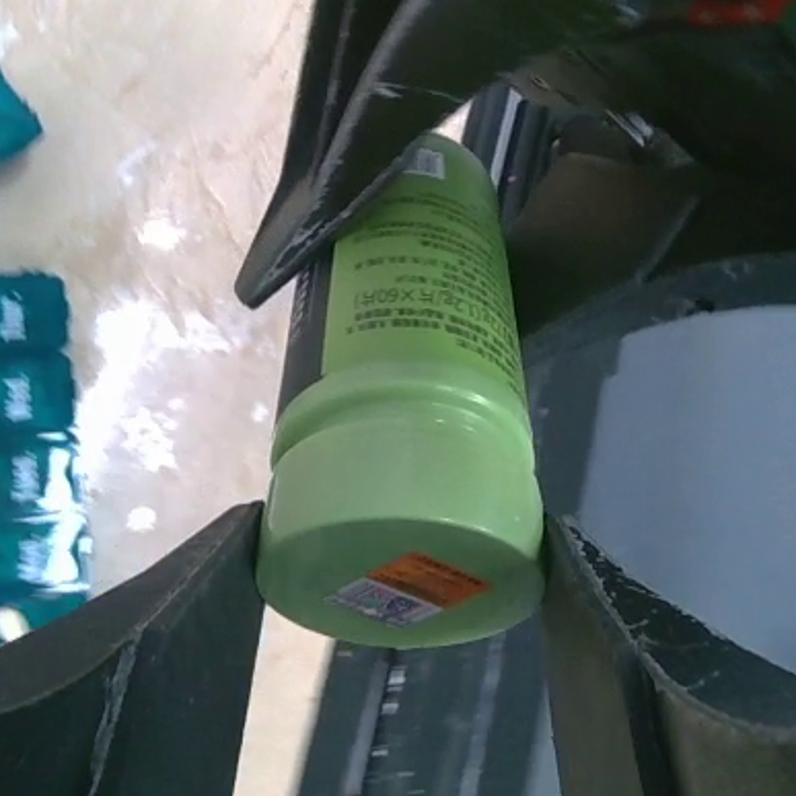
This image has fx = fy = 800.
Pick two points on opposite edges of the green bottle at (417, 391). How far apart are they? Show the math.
Actual size ≈ 4.4 cm
Endpoints: (280, 396), (523, 388)
Size in the image = √((523 - 280)² + (396 - 388)²) = 243 px
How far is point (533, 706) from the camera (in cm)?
45.8
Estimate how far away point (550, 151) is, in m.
0.507
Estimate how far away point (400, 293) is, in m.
0.150
